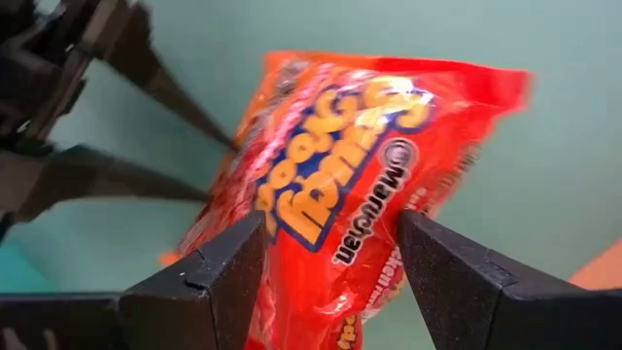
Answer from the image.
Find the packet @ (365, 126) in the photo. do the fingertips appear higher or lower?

Lower.

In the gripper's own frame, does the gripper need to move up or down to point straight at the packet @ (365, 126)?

Up.

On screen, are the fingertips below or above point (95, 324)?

Above.

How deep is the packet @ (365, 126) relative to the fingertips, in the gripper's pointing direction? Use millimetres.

Approx. 18 millimetres.

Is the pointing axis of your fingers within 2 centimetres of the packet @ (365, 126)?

No.

